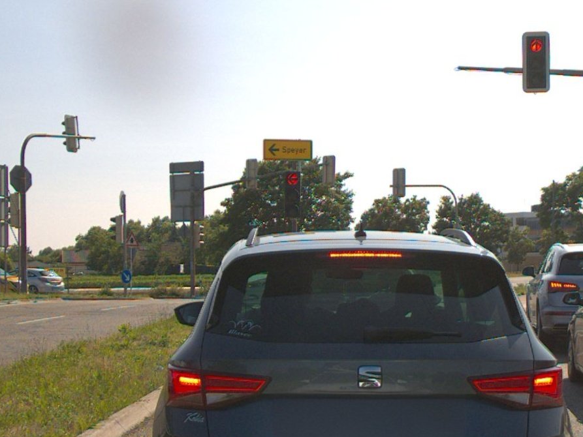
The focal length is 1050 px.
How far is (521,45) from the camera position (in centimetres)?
2479

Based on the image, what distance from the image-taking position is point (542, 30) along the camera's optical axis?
24884 millimetres

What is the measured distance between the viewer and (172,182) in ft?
174

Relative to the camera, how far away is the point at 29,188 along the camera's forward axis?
37.4 metres

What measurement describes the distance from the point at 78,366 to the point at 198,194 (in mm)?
39770

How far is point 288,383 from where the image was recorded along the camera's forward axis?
12.9ft

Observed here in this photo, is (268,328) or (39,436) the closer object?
(268,328)

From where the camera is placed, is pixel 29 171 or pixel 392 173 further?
pixel 392 173

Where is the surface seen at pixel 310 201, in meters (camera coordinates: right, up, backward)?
(1.24, 1.04, -68.06)

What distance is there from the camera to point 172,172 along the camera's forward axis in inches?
2091

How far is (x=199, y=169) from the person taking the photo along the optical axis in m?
52.5

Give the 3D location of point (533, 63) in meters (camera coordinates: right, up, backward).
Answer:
(5.70, 3.49, -24.82)

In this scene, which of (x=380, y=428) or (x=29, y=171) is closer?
(x=380, y=428)

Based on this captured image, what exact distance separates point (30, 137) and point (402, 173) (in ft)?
66.0

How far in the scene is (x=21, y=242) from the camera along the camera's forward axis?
119 ft

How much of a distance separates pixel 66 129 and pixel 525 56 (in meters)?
21.2

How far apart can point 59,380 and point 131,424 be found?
6.55 ft

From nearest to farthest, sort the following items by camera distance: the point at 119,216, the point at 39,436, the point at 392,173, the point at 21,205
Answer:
the point at 39,436
the point at 21,205
the point at 119,216
the point at 392,173

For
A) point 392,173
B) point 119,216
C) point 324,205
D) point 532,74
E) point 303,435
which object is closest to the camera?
point 303,435

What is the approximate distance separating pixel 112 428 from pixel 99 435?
333mm

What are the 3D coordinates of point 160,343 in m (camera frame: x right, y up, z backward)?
(-1.93, -1.76, -15.60)

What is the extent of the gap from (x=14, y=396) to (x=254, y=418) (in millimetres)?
6509

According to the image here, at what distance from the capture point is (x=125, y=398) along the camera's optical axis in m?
9.98
